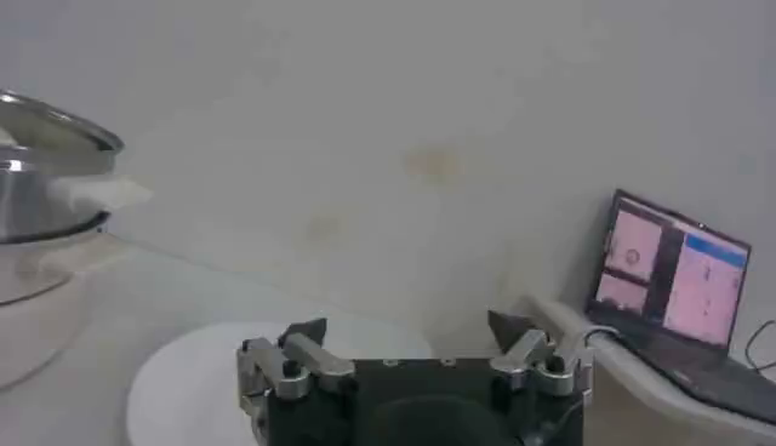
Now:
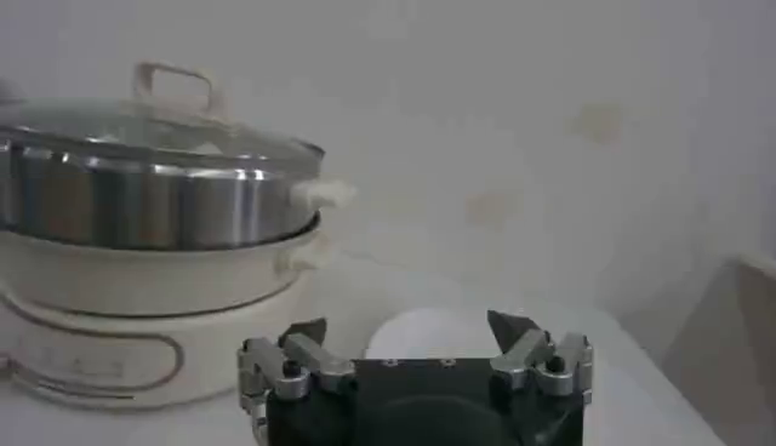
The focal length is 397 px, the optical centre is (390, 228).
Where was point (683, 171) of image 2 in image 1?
[495, 218]
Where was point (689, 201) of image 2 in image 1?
[497, 245]
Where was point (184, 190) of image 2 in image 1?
out of view
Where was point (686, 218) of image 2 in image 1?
[494, 259]
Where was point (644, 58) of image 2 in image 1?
[475, 116]
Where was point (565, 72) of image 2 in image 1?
[409, 112]
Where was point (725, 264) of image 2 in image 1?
[519, 301]
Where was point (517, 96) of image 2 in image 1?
[364, 125]
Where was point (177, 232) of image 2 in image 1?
out of view
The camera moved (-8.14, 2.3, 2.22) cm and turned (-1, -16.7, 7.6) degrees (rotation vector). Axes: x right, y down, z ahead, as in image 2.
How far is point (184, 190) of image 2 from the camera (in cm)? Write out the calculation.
In image 1: out of view, so can't triangulate
Depth by eye ≈ 27.7 cm
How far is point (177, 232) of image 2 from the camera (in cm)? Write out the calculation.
In image 1: out of view, so can't triangulate
Depth by eye ≈ 28.2 cm
